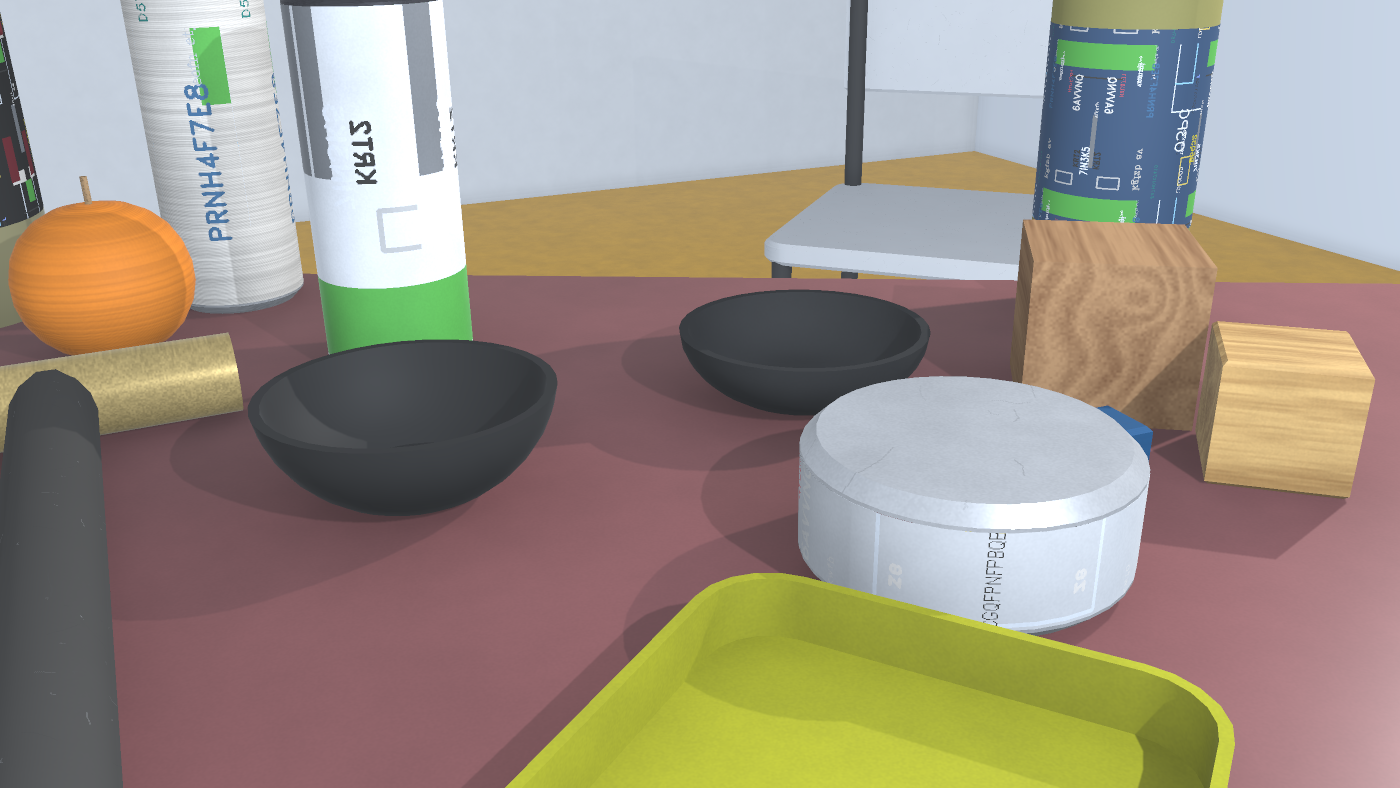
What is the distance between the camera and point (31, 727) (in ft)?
0.683

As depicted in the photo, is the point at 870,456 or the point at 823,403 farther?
the point at 823,403

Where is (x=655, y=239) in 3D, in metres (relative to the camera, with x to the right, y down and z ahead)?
(-0.128, -0.444, 3.421)

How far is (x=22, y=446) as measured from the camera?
0.321 metres

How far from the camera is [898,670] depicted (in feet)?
0.847

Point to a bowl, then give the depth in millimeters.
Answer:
(801, 344), 437 millimeters

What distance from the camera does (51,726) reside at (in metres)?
0.209

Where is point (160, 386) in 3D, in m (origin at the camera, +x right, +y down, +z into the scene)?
(-0.173, -0.002, 0.381)

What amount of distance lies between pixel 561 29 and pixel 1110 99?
3.569 m

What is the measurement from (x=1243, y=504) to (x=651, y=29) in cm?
379.2

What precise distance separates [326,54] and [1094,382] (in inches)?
10.58

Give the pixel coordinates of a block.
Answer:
(1282, 409)

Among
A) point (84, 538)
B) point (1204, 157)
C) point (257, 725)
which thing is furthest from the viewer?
point (1204, 157)

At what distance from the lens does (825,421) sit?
30.4cm

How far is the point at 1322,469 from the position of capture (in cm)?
33.4

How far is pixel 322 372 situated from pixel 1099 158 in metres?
0.286

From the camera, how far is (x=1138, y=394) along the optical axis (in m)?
0.379

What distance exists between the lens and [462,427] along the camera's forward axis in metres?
0.372

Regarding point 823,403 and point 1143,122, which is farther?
point 1143,122
